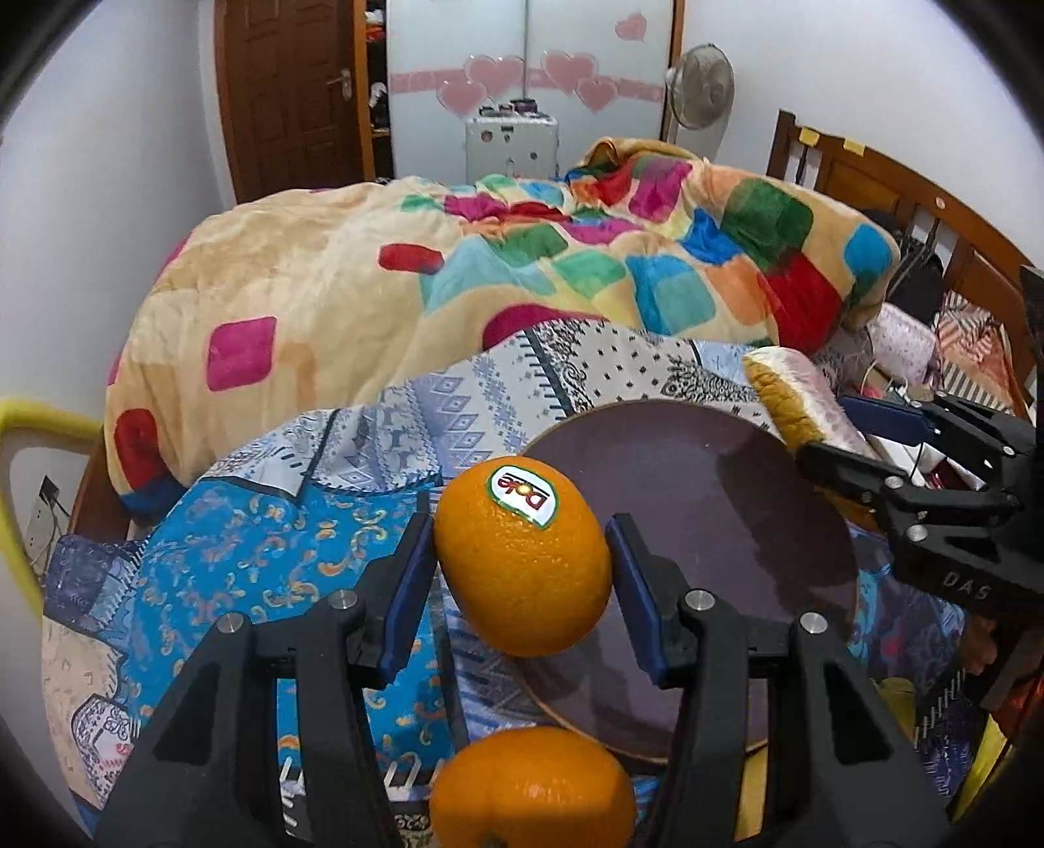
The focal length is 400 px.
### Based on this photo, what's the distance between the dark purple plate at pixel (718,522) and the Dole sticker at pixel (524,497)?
Approximately 14.2cm.

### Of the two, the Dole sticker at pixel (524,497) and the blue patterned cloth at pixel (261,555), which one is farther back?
The blue patterned cloth, by depth.

